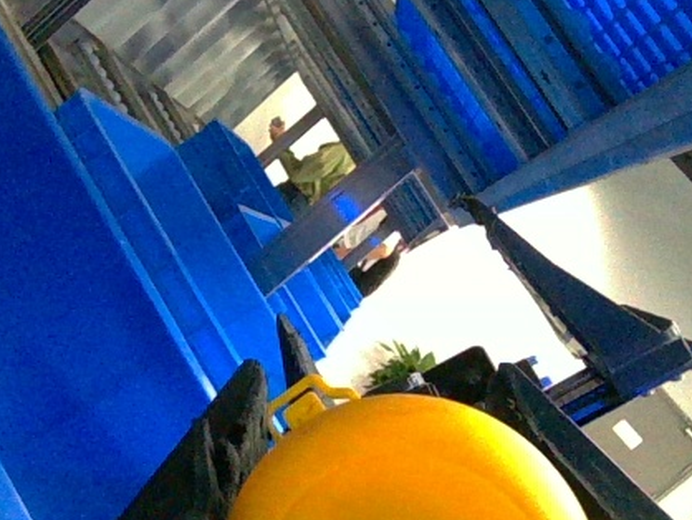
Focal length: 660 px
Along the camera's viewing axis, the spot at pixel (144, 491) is 72 mm out.
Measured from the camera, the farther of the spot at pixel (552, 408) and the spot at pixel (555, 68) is the spot at pixel (555, 68).
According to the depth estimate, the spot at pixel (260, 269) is 1011 mm from the camera.
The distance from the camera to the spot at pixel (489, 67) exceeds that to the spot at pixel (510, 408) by 505 mm.
